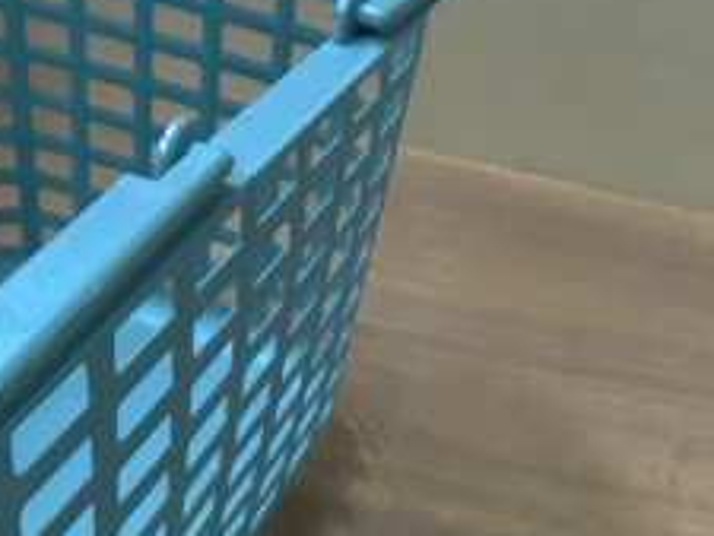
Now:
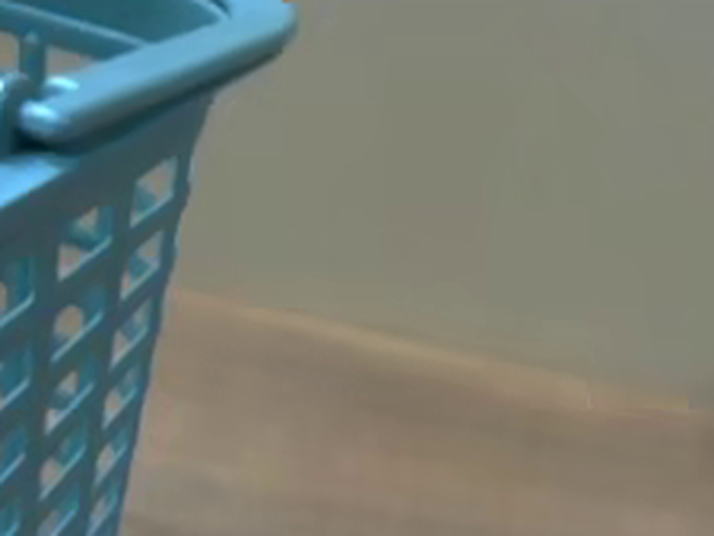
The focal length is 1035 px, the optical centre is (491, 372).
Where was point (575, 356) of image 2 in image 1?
[708, 193]
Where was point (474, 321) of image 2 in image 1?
[617, 161]
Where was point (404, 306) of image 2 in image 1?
[555, 147]
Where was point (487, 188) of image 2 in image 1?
[631, 39]
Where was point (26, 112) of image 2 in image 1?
[362, 11]
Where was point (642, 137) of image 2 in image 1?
out of view
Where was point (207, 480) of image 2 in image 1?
[398, 293]
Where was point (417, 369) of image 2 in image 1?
[566, 203]
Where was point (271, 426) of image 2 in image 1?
[446, 250]
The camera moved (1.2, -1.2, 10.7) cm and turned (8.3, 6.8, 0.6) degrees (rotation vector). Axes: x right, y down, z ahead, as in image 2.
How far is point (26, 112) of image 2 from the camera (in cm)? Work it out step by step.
Same point in image 1: (362, 11)
Lens distortion: small
Corrected for the turn = (362, 11) rotated by (-8.3, -6.8, -0.6) degrees = (239, 168)
Disparity in x = 239 - 26 = 213 px
Pixels from centre = 239 - 491 = -252 px
Depth = (focal length * move right - pixels from centre * move ahead) / disparity = (1035 * 1.2 - (-252) * 10.7) / 213 = (1242 - (-2696.4)) / 213 = 3938.4 / 213 = 18.5 cm
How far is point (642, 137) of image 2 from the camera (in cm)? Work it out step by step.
Same point in image 1: out of view, so can't triangulate
Estimated depth ~ 64.3 cm
